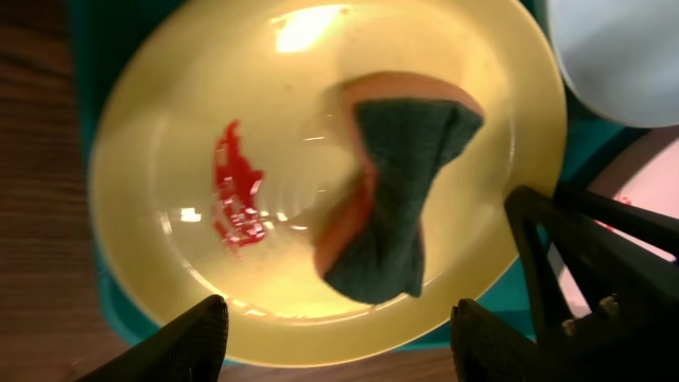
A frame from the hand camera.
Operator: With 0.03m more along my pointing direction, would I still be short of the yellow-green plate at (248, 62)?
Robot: yep
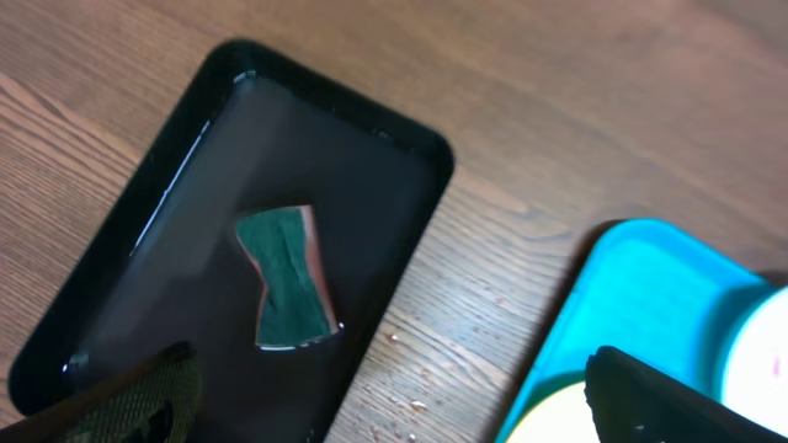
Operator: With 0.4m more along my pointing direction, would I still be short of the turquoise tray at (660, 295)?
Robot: nope
